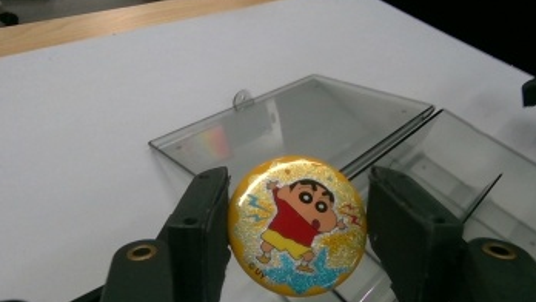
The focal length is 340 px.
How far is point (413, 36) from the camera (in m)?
0.448
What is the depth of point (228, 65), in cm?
33.1
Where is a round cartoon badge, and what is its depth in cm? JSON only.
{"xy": [298, 227], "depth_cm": 8.8}
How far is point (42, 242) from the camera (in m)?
0.184
